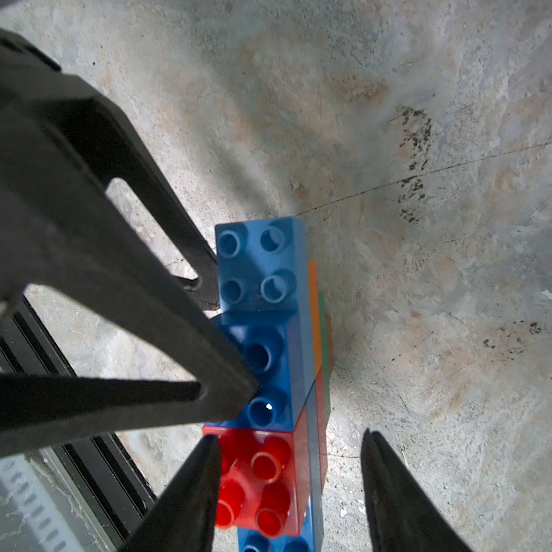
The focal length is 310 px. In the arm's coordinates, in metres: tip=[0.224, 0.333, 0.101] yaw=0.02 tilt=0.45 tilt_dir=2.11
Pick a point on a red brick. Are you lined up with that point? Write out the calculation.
Red brick: at (261, 482)
Spot straight below the gripper: (285, 447)
Error right in the picture: about -0.007 m
Error up in the picture: about -0.010 m
Picture right, in the arm's axes = (cos(yaw), sin(yaw)) = (cos(0.02), sin(0.02)) = (1.000, 0.020)
Picture up, in the arm's axes = (-sin(yaw), cos(yaw)) = (-0.020, 1.000)
Move = error right * picture right + error up * picture up = -0.007 * (1.000, 0.020) + (-0.010) * (-0.020, 1.000) = (-0.007, -0.010) m
Goal = tip + move = (0.224, 0.333) + (-0.007, -0.010) = (0.217, 0.323) m
Length of the move = sqrt((-0.007)^2 + (-0.010)^2) = 0.012 m
Lined up (within 0.02 m)? 0.012 < 0.02, so yes
